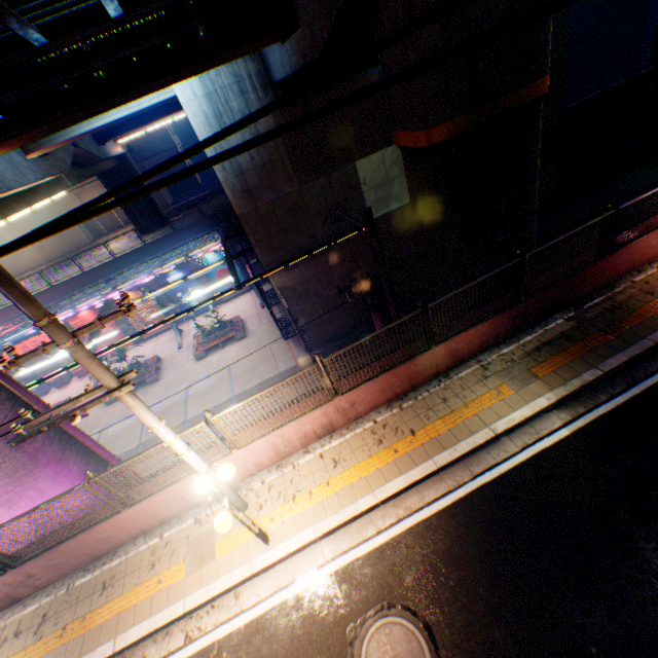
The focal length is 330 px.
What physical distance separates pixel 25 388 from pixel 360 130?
15640 mm

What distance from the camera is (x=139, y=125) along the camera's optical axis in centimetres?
2127

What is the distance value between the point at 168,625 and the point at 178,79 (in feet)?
42.3

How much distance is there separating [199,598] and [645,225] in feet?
44.3

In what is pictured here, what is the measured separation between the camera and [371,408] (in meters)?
8.09

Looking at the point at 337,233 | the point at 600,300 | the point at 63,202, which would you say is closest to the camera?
the point at 600,300

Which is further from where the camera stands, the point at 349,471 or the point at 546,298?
the point at 546,298

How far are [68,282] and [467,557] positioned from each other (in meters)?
30.2

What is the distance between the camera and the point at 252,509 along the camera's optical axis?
7234mm

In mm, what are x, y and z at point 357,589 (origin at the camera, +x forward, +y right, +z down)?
(5707, 490, 4521)

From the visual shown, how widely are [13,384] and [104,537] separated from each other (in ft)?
13.0

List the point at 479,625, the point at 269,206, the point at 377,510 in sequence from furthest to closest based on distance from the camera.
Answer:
the point at 269,206
the point at 377,510
the point at 479,625

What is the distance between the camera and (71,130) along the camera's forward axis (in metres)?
12.1

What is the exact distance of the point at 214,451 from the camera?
7.02 metres

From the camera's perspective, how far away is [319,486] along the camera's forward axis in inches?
281

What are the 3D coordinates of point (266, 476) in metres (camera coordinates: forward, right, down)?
(7.73, -1.46, 3.47)

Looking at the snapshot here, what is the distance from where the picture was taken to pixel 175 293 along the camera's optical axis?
2780cm

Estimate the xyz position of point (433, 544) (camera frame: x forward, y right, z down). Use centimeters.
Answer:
(585, 186, 383)

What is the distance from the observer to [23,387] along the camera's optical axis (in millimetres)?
7543

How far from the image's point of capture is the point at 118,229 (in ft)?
139

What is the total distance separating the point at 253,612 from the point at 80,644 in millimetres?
3496

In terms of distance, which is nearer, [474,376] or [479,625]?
[479,625]

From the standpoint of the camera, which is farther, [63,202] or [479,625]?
[63,202]
